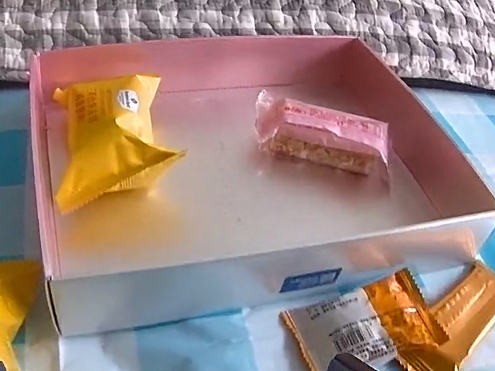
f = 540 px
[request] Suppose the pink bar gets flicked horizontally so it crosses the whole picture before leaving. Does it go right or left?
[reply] left
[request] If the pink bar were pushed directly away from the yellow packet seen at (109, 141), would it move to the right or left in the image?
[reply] right
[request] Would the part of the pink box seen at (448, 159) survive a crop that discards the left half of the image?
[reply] yes
